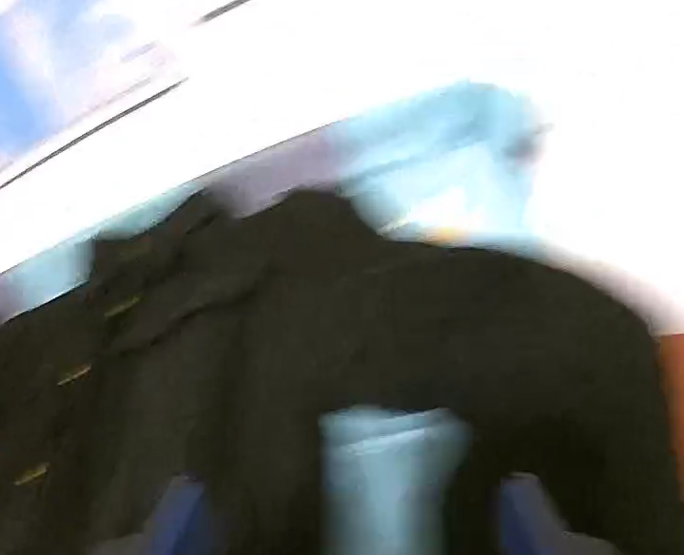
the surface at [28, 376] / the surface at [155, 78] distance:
301 millimeters
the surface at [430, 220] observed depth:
423 millimeters
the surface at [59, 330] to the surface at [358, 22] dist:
388 millimeters
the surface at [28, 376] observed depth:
448 millimeters
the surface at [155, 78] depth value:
531 millimeters
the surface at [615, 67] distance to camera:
511 millimeters
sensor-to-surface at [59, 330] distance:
493 millimeters
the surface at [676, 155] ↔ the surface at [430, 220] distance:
334 millimeters
